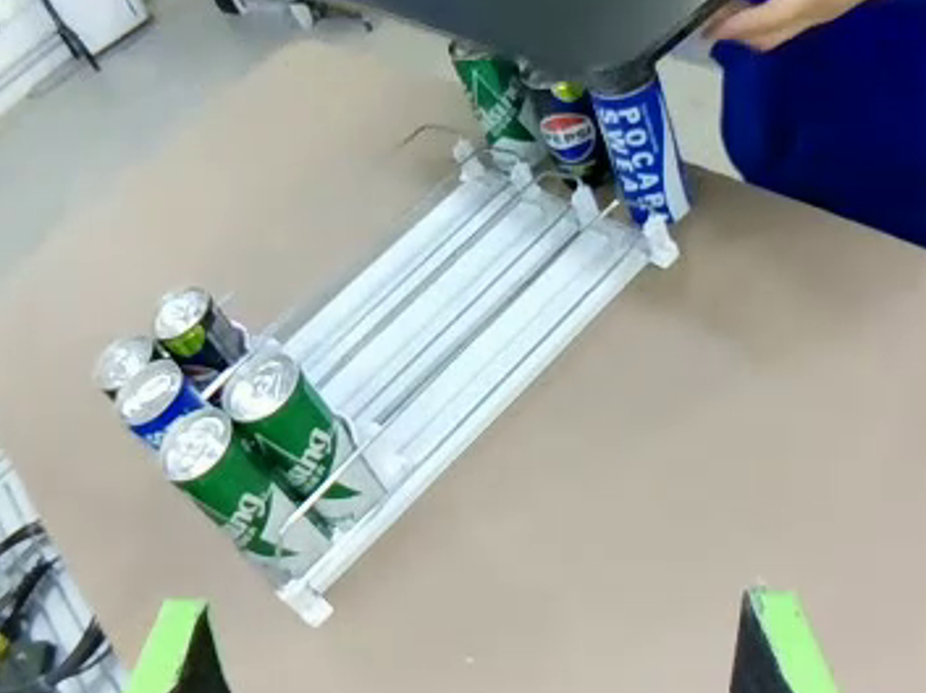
1. Say someone nudges the green can located at (274, 402) straight toward the middle of the picture. Would it slide left or right?
Right.
2. Starting at the middle of the photo, does the path to the green can located at (274, 402) head towards or away from the right border?
Away from.
